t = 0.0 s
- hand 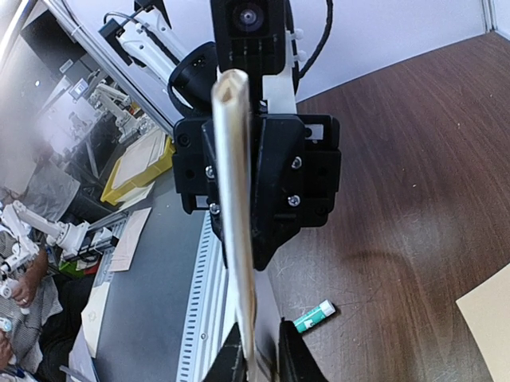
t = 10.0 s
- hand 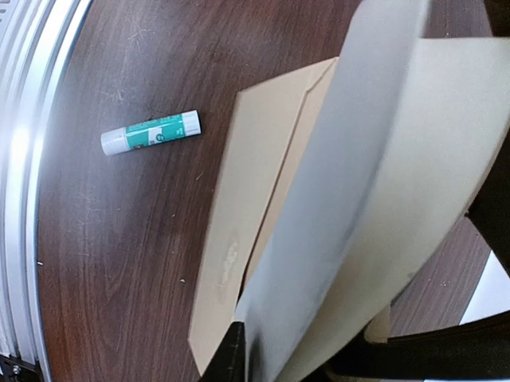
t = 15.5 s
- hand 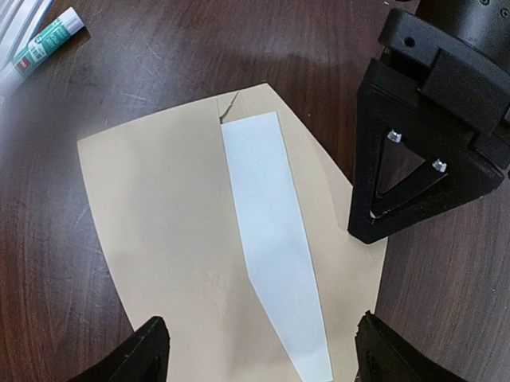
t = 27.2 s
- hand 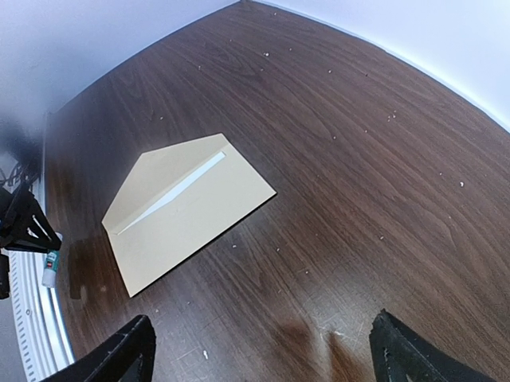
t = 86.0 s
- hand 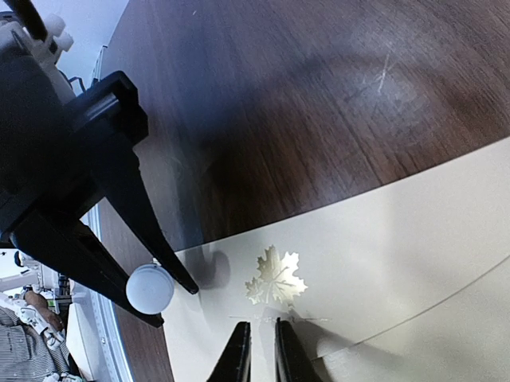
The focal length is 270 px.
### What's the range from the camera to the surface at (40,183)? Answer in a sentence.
The camera sees the surface at (40,183) at a depth of 8.2 cm.

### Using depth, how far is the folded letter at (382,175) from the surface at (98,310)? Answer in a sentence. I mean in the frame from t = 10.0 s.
The segment joining the folded letter at (382,175) and the surface at (98,310) has a length of 28.8 cm.

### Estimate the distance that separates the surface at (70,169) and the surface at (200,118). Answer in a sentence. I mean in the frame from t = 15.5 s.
distance from the surface at (70,169) to the surface at (200,118) is roughly 9.2 cm

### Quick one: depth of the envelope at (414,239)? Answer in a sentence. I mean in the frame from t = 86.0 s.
Measured from the camera, the envelope at (414,239) is 6.6 cm away.

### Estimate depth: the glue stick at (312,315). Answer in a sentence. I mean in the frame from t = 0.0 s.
The camera sees the glue stick at (312,315) at a depth of 31.5 cm.

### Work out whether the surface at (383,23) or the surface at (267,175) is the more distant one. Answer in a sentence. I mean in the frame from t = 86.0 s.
Of the surface at (383,23) and the surface at (267,175), the more distant from the viewpoint is the surface at (267,175).

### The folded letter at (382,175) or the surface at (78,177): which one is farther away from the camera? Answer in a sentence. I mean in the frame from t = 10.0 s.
Of the folded letter at (382,175) and the surface at (78,177), the one farther from the camera is the surface at (78,177).

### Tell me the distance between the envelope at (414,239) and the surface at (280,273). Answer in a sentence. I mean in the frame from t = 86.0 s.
Taking depth into account, the envelope at (414,239) and the surface at (280,273) are 5.1 cm apart.

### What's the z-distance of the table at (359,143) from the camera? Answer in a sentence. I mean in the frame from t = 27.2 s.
Relative to the camera, the table at (359,143) sits at a depth of 33.6 cm.

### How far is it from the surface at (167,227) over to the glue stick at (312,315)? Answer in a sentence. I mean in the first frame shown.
The glue stick at (312,315) lies at a distance from the surface at (167,227) of about 45.3 cm.

